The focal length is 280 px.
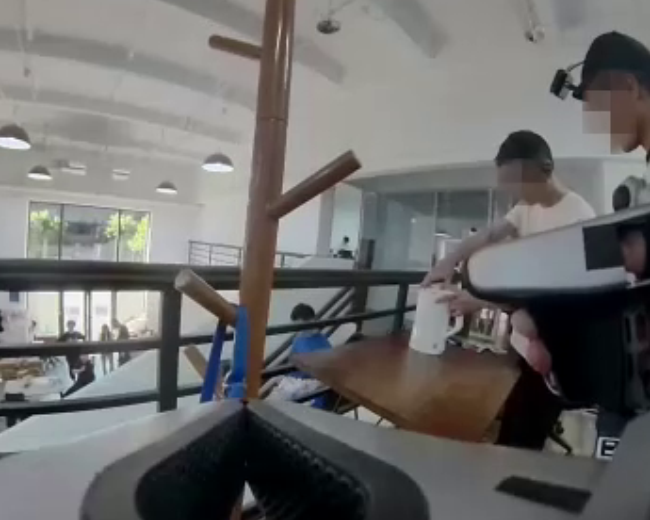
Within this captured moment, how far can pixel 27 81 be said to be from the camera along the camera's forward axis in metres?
2.44

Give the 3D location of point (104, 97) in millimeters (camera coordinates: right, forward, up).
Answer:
(-3614, 3529, 2922)

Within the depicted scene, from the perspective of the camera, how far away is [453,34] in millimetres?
2798

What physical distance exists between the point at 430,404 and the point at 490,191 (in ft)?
15.82

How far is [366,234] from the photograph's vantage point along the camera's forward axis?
17.875 ft

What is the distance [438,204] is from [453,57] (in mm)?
2553

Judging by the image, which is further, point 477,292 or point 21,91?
point 21,91

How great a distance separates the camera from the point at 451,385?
2.934 ft

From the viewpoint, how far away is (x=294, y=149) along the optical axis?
16.076 feet

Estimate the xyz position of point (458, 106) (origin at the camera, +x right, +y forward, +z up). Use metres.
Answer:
(1.672, 3.208, 1.794)

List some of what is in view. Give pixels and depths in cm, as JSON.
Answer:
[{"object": "coat rack", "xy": [270, 119], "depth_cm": 25.2}]

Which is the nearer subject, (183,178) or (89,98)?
(89,98)

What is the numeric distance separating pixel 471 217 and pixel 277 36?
5.30m

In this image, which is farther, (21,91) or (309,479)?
(21,91)

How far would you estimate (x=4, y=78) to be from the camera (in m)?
2.12

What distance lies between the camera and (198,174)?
6.30 metres

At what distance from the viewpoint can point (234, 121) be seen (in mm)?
5074

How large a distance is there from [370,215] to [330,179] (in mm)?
5373
